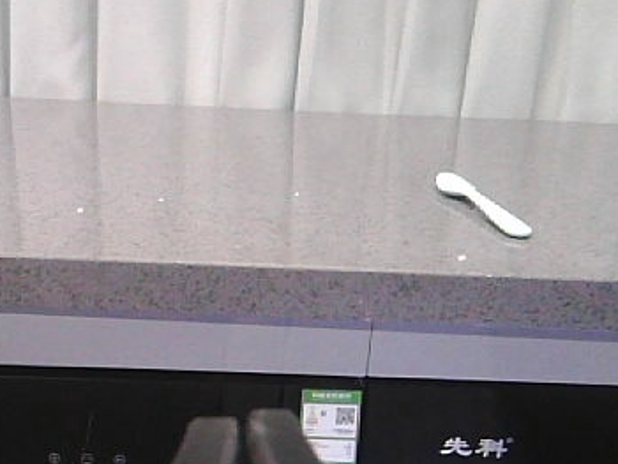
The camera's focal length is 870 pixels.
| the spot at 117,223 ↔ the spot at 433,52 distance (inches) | 26 |
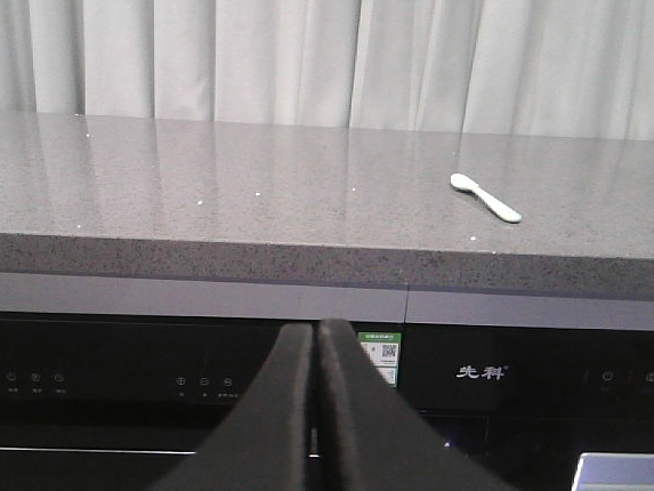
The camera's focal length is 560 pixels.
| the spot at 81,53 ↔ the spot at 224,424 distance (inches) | 47 |
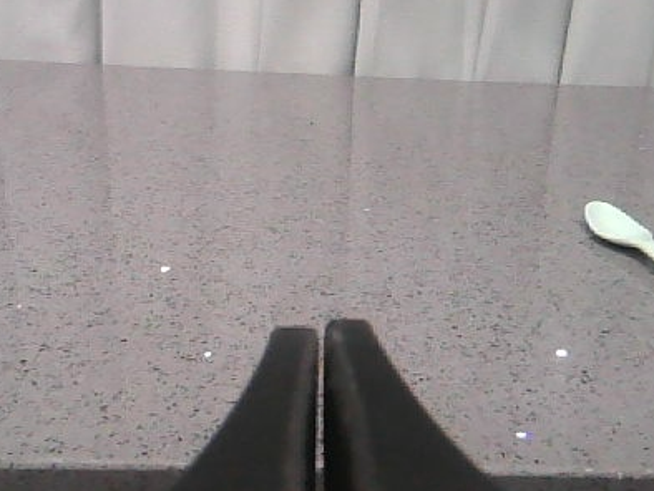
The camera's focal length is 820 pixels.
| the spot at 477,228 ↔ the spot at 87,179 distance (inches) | 10 |
